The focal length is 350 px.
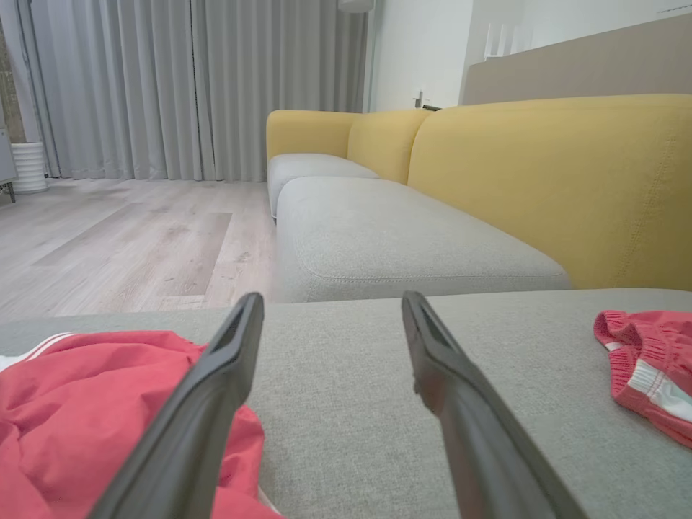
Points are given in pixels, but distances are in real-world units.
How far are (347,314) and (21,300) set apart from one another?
124.7cm

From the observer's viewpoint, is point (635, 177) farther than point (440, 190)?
No

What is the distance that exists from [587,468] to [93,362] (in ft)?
1.05

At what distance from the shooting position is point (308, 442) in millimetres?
217

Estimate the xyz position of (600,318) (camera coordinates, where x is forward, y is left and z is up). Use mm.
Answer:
(352, -251, -58)

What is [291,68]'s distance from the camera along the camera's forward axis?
3.26 meters

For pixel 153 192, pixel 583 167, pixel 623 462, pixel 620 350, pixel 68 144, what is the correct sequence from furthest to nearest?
1. pixel 68 144
2. pixel 153 192
3. pixel 583 167
4. pixel 620 350
5. pixel 623 462

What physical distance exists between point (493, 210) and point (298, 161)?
140.9 centimetres

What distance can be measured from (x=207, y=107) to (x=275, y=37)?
33.80 inches

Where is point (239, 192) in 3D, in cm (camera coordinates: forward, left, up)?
(285.6, 86.5, 54.2)

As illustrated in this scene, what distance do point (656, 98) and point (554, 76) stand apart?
66.1 cm

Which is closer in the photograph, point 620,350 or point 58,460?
point 58,460

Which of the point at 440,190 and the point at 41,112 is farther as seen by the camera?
the point at 41,112

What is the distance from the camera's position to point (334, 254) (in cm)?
65.2

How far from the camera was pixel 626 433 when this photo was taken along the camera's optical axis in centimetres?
24.0

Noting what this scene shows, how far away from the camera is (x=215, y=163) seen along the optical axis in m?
3.37

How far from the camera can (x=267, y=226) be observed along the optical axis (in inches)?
79.49

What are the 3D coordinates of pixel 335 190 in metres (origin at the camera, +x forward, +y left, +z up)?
(1.192, 0.036, 0.230)

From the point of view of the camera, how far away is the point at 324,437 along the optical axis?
221 millimetres

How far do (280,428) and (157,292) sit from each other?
3.725 feet

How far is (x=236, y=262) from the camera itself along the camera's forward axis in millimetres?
1482

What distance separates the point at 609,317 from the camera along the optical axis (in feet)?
1.11

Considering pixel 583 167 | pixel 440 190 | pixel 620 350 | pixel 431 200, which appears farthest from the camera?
pixel 440 190
